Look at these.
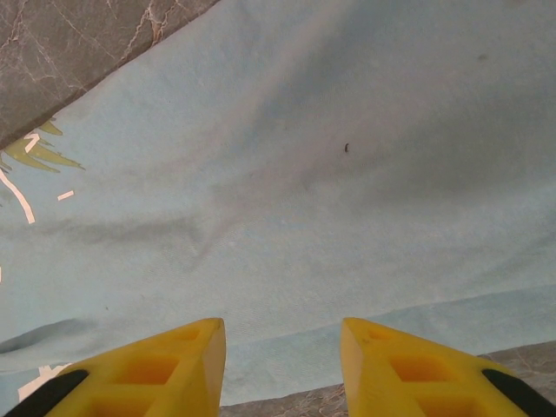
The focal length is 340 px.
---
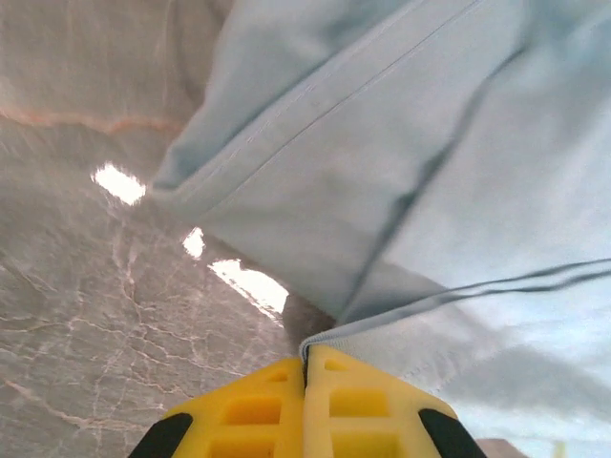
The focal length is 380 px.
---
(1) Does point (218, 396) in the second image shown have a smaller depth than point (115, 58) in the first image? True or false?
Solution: true
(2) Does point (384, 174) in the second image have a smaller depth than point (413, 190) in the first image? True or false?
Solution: true
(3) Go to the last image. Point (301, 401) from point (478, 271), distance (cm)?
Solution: around 7.5 cm
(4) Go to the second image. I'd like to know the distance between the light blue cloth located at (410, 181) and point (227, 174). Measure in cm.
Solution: around 5.0 cm
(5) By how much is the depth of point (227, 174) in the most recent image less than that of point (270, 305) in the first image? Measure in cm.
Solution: 8.0 cm
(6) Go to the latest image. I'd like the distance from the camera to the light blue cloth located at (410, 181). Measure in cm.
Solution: around 10.4 cm
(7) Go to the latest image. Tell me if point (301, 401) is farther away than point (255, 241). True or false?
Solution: false
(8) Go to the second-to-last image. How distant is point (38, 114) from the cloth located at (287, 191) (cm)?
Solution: around 14.9 cm
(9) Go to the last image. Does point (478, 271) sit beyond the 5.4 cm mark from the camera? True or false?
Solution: true
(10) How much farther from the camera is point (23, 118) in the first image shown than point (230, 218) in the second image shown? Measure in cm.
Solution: 9.2 cm
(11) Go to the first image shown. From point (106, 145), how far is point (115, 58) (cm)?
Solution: around 4.4 cm
